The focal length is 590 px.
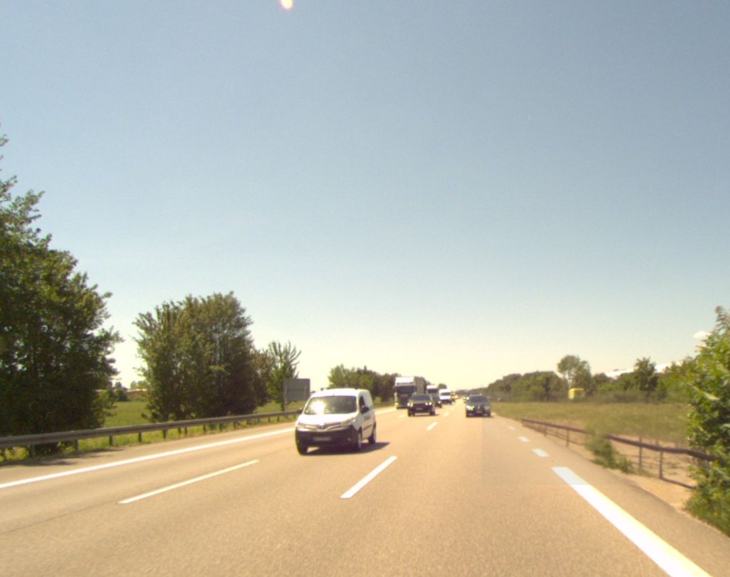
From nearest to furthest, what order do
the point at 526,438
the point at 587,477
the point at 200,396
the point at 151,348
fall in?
the point at 587,477
the point at 526,438
the point at 151,348
the point at 200,396

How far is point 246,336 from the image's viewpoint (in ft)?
155

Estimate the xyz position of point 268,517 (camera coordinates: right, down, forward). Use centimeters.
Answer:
(-131, 320, 822)

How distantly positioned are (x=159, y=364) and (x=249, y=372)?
34.4 feet

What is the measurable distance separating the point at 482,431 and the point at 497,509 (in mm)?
16089

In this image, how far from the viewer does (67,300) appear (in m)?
26.6

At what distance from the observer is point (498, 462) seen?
12.8 metres

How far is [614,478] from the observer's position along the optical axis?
9937 millimetres

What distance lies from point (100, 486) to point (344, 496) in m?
5.90

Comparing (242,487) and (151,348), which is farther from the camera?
(151,348)

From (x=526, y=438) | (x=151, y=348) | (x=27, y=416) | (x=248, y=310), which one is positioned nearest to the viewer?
(x=526, y=438)

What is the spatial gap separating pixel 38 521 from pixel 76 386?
19755mm

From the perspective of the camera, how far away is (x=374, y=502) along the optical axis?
29.4 ft

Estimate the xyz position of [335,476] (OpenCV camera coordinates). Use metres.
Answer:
(-0.58, 3.93, 12.24)

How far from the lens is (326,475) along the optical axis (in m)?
12.5

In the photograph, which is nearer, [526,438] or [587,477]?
[587,477]

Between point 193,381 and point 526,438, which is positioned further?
point 193,381

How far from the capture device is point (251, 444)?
72.6 feet

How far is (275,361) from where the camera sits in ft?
188

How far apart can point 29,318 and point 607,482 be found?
2194 cm

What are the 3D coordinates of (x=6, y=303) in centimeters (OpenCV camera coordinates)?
(-1328, 91, 2575)

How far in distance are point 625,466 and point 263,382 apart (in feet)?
155

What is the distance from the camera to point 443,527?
690cm
